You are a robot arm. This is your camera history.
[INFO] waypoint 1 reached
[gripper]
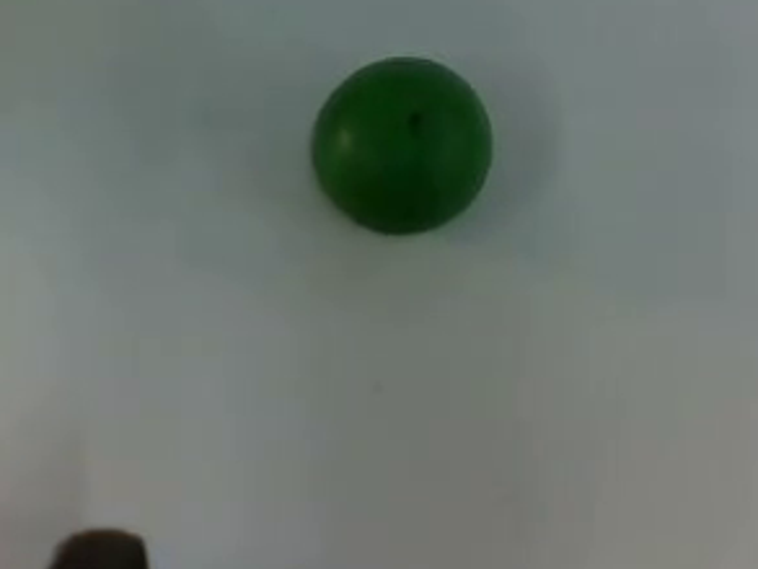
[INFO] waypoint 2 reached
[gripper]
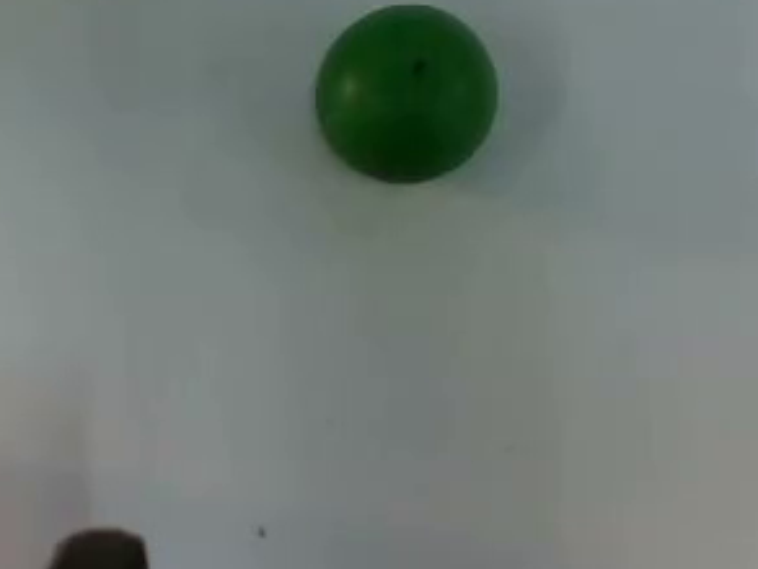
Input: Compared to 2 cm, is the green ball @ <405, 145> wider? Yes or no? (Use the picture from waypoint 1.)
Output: Yes.
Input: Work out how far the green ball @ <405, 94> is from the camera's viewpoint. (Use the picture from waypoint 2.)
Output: Around 37.4 cm.
